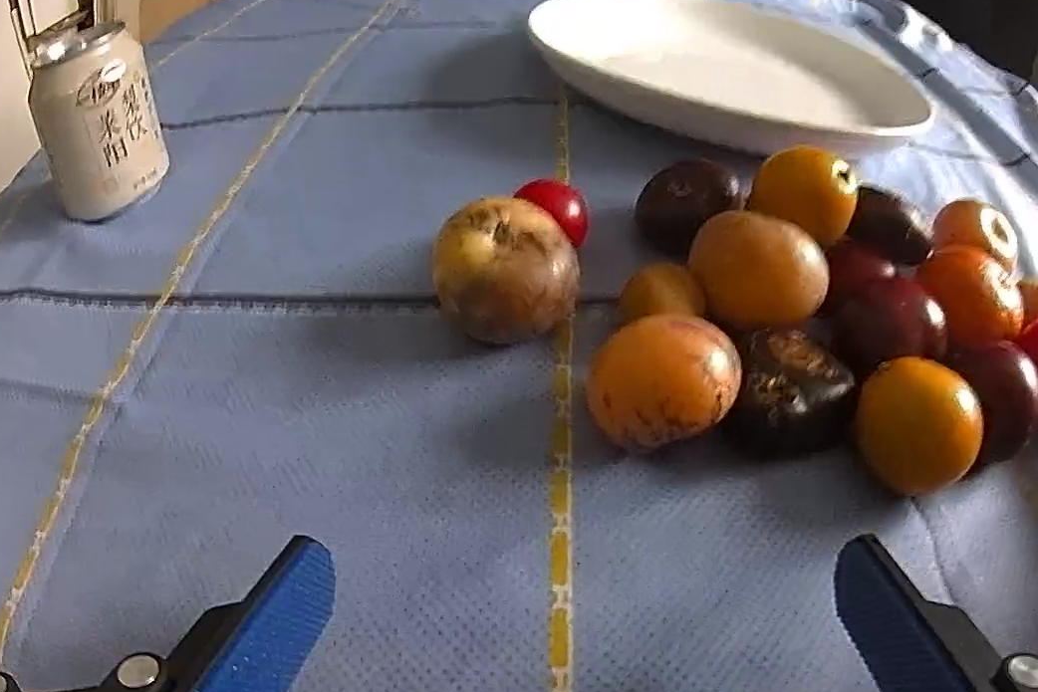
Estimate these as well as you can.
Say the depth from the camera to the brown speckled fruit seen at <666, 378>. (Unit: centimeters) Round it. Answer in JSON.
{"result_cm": 15}

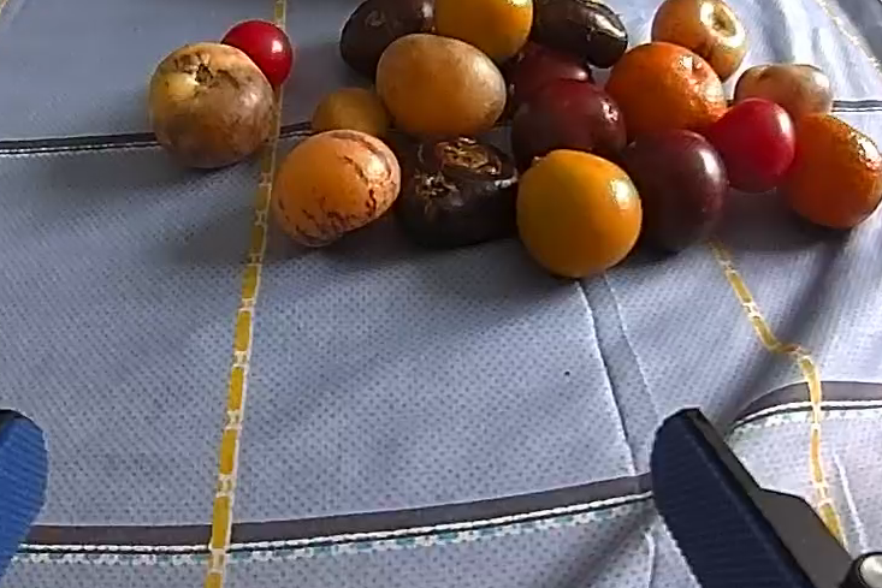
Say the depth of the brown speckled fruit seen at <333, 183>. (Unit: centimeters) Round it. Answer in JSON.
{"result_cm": 22}

